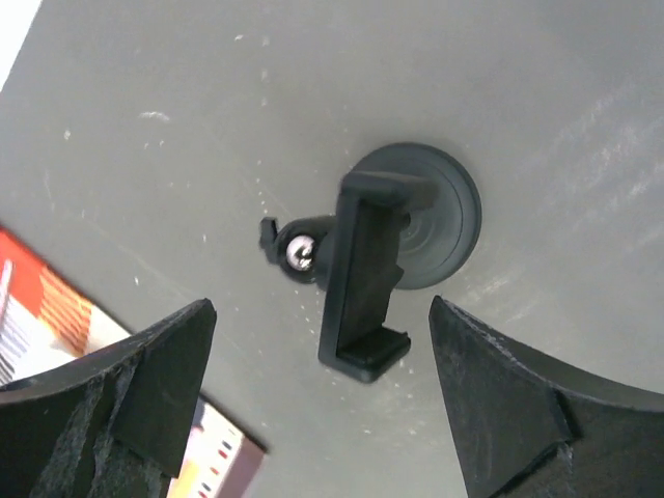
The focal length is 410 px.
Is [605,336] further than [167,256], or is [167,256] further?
[167,256]

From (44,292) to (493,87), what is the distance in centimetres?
56.9

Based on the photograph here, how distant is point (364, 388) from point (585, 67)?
295 millimetres

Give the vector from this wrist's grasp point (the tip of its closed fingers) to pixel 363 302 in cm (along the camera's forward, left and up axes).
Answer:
(0.2, -1.5, 0.2)

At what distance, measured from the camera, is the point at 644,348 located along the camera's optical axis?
0.271 m

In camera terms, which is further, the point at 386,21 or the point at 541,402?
the point at 386,21

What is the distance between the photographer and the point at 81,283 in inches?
19.60

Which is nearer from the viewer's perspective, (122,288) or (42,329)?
(122,288)

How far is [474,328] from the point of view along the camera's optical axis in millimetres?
112

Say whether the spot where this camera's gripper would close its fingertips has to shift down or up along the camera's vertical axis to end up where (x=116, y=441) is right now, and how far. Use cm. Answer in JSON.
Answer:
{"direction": "down", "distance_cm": 1.8}

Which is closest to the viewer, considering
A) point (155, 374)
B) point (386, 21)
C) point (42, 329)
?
point (155, 374)

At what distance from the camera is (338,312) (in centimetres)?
14.3

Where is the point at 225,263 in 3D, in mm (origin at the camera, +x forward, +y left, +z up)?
(403, 105, -10)

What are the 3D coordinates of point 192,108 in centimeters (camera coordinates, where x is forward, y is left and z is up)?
(39.2, 13.5, 14.0)

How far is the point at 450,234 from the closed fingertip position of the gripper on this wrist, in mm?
179

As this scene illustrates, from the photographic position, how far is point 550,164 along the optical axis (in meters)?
0.278

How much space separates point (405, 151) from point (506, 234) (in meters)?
0.097

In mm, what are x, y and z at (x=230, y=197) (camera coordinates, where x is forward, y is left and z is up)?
(390, 97, 53)

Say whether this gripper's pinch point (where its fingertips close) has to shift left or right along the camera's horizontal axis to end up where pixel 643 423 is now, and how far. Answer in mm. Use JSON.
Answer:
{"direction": "right", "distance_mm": 42}

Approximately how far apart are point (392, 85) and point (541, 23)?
4.17 inches

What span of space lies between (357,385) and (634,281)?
8.91 inches

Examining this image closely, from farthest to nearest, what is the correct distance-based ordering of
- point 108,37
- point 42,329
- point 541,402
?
1. point 42,329
2. point 108,37
3. point 541,402

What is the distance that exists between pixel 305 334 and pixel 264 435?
0.127 m

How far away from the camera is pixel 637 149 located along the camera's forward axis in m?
0.257

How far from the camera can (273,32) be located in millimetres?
347

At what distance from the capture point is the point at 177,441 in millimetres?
113

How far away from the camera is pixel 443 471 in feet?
1.127
